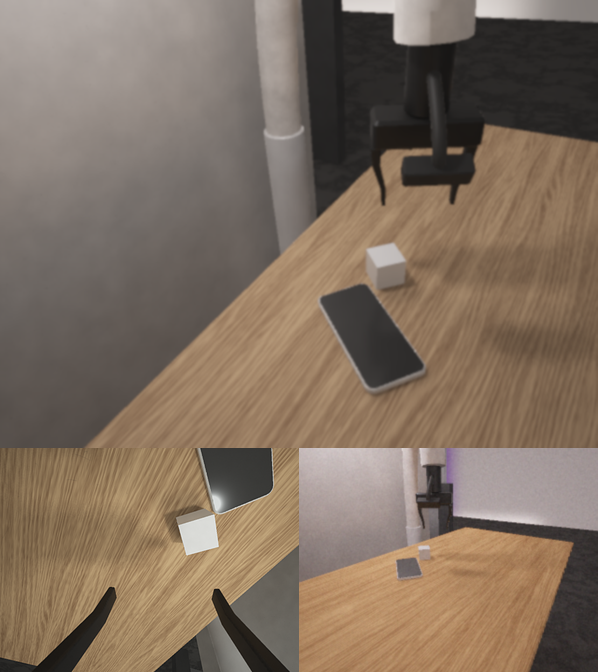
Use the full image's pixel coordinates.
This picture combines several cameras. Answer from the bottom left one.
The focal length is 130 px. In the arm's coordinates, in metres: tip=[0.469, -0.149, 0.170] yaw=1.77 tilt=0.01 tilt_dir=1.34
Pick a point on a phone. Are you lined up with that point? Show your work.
Phone: at (235, 466)
Spot straight below the gripper: (164, 544)
Error right in the picture ≈ 0.079 m
Error up in the picture ≈ 0.099 m
Picture right, in the arm's axes = (cos(yaw), sin(yaw)) = (cos(1.77), sin(1.77)) = (-0.198, 0.980)
Picture up, in the arm's axes = (-sin(yaw), cos(yaw)) = (-0.980, -0.198)
Move = error right × picture right + error up × picture up = 0.079 × (-0.198, 0.980) + 0.099 × (-0.980, -0.198) = (-0.113, 0.058) m
Target = tip + move = (0.469, -0.149) + (-0.113, 0.058) = (0.356, -0.091) m
Length of the move = √((-0.113)² + 0.058²) = 0.127 m
Lined up (within 0.02 m)? 0.127 ≥ 0.02, so no
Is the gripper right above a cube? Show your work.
Cube: at (197, 531)
Spot straight below the gripper: (164, 544)
Error right in the picture ≈ 0.038 m
Error up in the picture ≈ 0.034 m
Picture right, in the arm's axes = (cos(yaw), sin(yaw)) = (cos(1.77), sin(1.77)) = (-0.198, 0.980)
Picture up, in the arm's axes = (-sin(yaw), cos(yaw)) = (-0.980, -0.198)
Move = error right × picture right + error up × picture up = 0.038 × (-0.198, 0.980) + 0.034 × (-0.980, -0.198) = (-0.041, 0.031) m
Target = tip + move = (0.469, -0.149) + (-0.041, 0.031) = (0.428, -0.118) m
Length of the move = √((-0.041)² + 0.031²) = 0.051 m
Lined up (within 0.02 m)? 0.051 ≥ 0.02, so no
